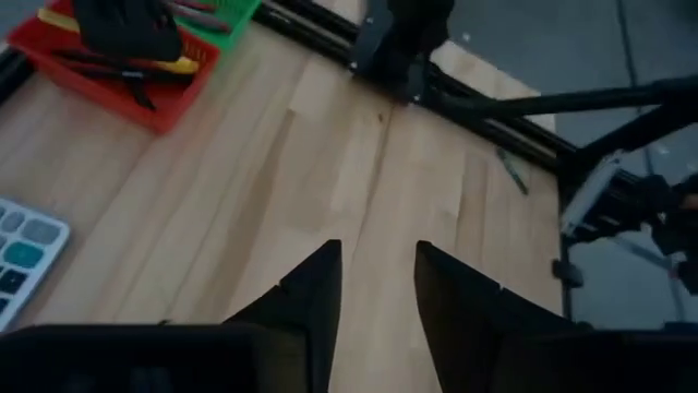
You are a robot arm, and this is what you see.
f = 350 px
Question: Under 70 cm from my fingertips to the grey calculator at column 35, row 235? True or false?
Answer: True

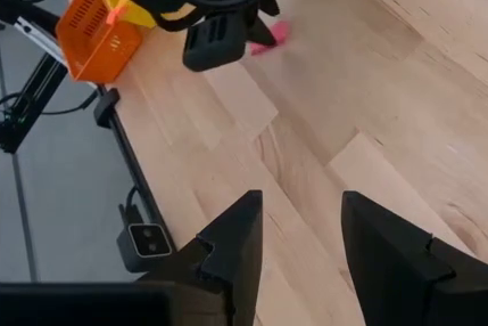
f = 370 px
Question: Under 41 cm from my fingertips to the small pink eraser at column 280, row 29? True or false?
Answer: True

